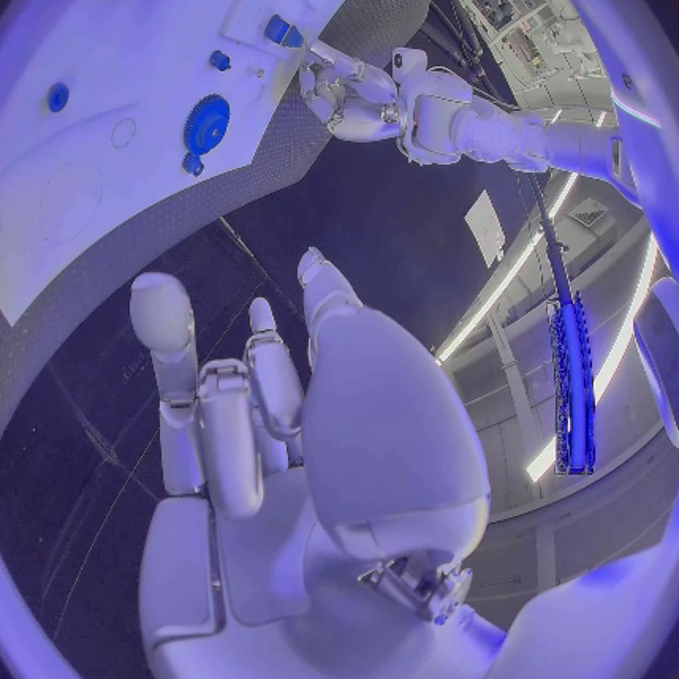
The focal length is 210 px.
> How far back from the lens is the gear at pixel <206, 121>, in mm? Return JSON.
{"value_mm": 148}
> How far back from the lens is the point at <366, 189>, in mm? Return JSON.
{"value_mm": 835}
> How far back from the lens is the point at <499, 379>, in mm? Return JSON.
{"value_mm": 2042}
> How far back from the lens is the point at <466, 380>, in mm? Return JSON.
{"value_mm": 2427}
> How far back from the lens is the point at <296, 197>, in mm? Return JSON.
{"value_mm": 823}
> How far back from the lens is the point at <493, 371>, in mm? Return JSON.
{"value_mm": 2147}
